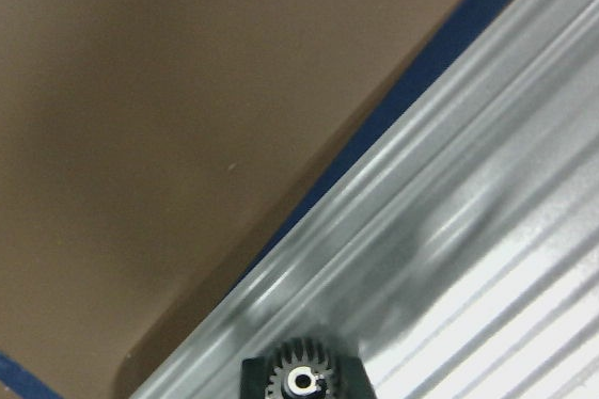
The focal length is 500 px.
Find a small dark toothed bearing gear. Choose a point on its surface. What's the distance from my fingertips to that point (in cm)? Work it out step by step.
Where the fingertips would meet: at (301, 389), depth: about 16.0 cm
Small dark toothed bearing gear: at (301, 387), depth: about 14.9 cm
Ahead = object depth - fingertip depth = 14.9 - 16.0 = -1.1 cm
Right of the fingertips: about -0.1 cm
Down from the fingertips: about -0.4 cm
Straight-line distance = sqrt(ahead^2 + right^2 + down^2) = sqrt((-1.1)^2 + (-0.1)^2 + (-0.4)^2) = 1.2 cm
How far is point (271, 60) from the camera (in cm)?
14.5
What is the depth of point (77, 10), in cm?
14.9
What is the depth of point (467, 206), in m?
0.143
